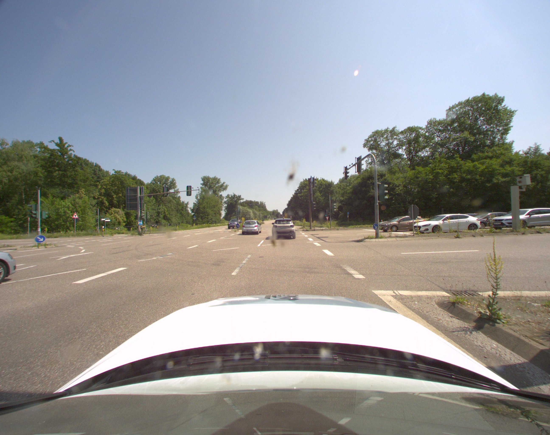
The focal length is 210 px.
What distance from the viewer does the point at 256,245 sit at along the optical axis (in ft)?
39.0

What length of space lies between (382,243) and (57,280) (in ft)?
42.2

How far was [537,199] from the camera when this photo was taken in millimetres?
31883

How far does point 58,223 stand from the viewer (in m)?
35.8

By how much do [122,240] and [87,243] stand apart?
267 centimetres

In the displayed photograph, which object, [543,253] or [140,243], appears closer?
[543,253]

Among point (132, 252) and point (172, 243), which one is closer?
point (132, 252)

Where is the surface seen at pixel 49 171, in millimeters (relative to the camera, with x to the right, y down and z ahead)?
(-53300, -10209, 47922)

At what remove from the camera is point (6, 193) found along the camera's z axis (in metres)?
45.7

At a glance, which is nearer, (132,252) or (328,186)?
(132,252)

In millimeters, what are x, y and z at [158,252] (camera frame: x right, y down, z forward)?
(-5830, 1737, 9982)

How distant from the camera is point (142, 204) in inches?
1080

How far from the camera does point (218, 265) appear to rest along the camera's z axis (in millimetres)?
6783

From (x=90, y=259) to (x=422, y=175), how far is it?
4296 centimetres

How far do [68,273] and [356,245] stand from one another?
37.2 feet

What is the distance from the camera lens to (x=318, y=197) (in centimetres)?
5236

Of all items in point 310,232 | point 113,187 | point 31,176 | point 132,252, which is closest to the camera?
point 132,252

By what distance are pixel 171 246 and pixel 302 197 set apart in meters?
53.7

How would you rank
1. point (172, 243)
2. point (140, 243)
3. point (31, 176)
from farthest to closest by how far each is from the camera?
1. point (31, 176)
2. point (140, 243)
3. point (172, 243)

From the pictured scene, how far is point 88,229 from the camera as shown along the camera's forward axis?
39853 mm

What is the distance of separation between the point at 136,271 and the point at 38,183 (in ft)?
213

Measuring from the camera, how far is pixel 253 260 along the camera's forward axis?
7.42 metres

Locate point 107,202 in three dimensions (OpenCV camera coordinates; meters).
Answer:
(-57.55, -4.69, 69.29)
